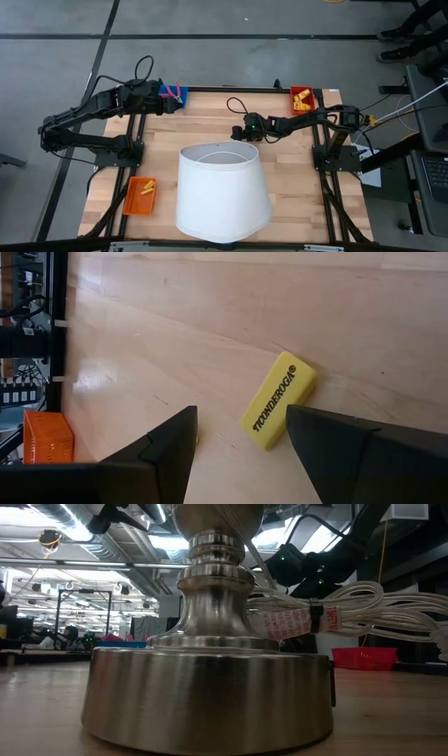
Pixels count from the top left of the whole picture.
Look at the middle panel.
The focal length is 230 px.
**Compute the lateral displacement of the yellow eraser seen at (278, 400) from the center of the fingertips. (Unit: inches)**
right by 0.7 inches

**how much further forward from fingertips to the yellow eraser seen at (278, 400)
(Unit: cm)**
1.0 centimetres

